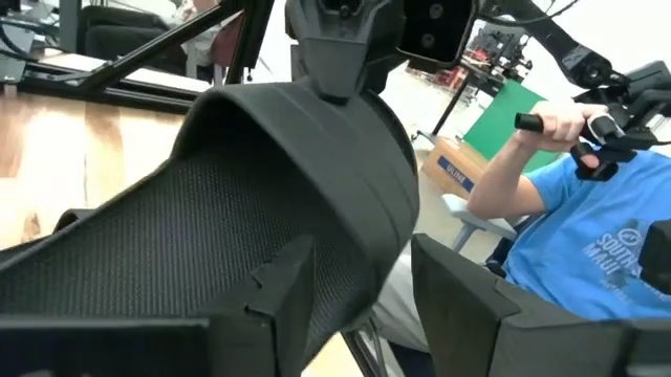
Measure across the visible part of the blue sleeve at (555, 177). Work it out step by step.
Real size ≈ 8.9 cm
Opposite edges: (548, 165), (568, 198)
Size in pixels = √((568 − 548)² + (198 − 165)²) = 39 px
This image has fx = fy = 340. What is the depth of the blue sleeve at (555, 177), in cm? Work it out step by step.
Distance from the camera = focal length × real size ÷ size in pixels = 340 × 8.9 ÷ 39 = 77.6 cm
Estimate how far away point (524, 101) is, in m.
3.34
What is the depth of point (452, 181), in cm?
313.0
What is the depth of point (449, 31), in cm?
18.4
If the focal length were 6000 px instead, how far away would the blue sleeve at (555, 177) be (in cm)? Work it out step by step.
Distance from the camera = focal length × real size ÷ size in pixels = 6000 × 8.9 ÷ 39 = 1369.2 cm
